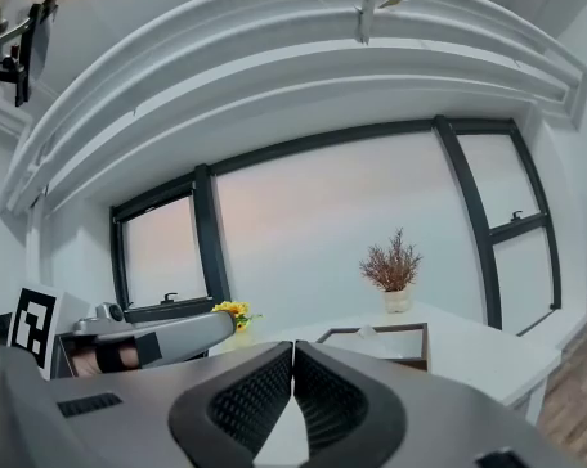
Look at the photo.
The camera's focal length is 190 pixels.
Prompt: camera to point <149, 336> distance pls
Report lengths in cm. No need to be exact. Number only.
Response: 10

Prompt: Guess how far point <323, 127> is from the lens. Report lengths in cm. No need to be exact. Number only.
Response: 115

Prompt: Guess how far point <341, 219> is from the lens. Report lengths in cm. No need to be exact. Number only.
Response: 114

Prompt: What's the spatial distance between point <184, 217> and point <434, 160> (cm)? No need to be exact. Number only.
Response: 176

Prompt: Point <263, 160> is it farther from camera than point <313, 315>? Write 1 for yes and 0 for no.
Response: 1

